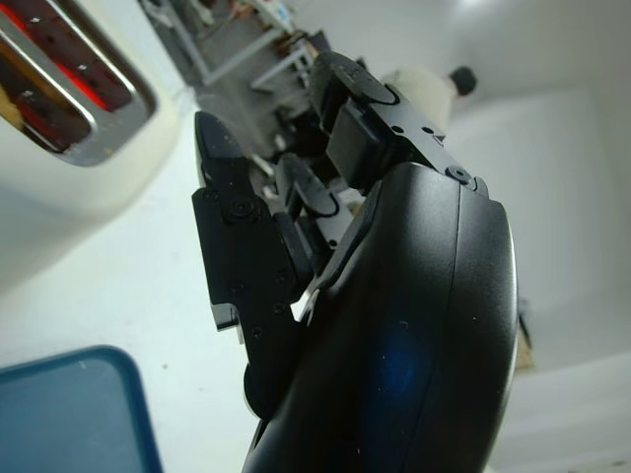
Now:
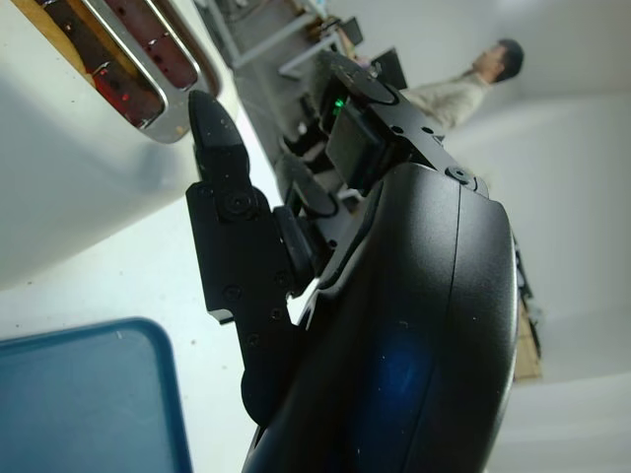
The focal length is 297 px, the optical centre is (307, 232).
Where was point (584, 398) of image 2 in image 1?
[573, 384]
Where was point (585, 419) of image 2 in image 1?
[577, 404]
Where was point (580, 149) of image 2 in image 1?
[545, 143]
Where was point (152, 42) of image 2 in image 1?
[82, 68]
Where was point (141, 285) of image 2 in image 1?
[105, 311]
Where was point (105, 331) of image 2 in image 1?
[66, 362]
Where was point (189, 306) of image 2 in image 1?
[157, 330]
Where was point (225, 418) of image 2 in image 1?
[205, 441]
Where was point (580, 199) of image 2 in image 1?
[549, 191]
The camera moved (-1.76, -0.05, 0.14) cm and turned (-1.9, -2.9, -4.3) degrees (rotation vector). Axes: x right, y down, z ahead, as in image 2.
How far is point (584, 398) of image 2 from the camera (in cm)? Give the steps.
Same point in image 1: (573, 384)
Lens distortion: too large to triangulate
Depth ~ 247.7 cm
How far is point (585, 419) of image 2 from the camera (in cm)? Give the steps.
Same point in image 1: (577, 404)
Lens distortion: too large to triangulate
Depth ~ 246.7 cm
